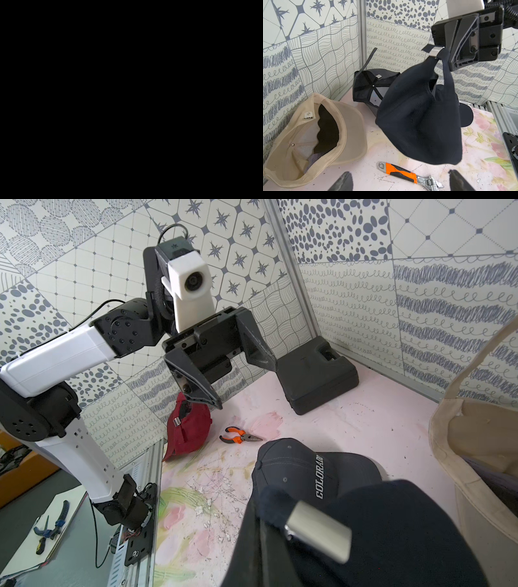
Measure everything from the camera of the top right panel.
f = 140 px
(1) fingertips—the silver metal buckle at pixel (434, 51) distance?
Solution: 15.0 centimeters
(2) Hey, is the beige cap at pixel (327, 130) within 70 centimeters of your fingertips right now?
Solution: yes
